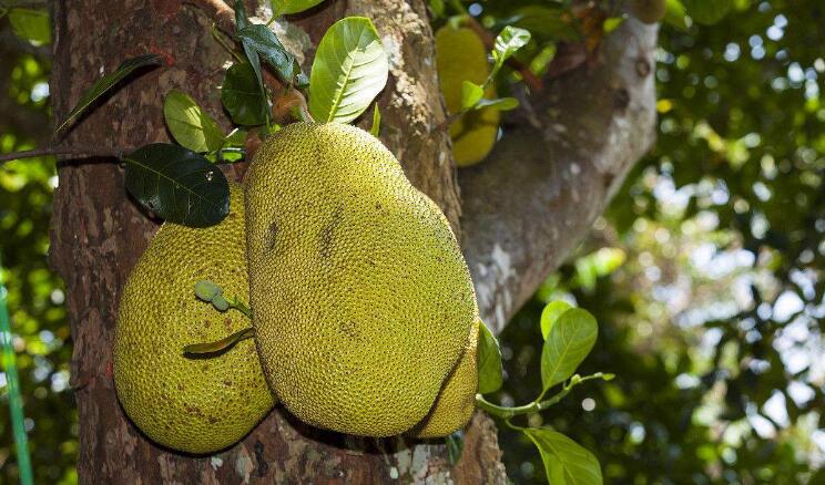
[request] Tell me the distance from the camera to the jackfruit near (350, 282). Use feet. Just the number.
[reply] 4.7
[request] Is it the small green leaflet near (177, 184) or the jackfruit near (350, 282) that's larger?
[reply] jackfruit
[request] The small green leaflet near (177, 184) — how wide is it in reality (feet)? Just the number.
[reply] 0.3
[request] Teleop here, how wide is the jackfruit near (350, 282) so I can set the jaws (feet)? Just the number.
[reply] 0.8
[request] Okay, and how long is the smaller jackfruit near (181, 322) (feet)? Just the number.
[reply] 1.0
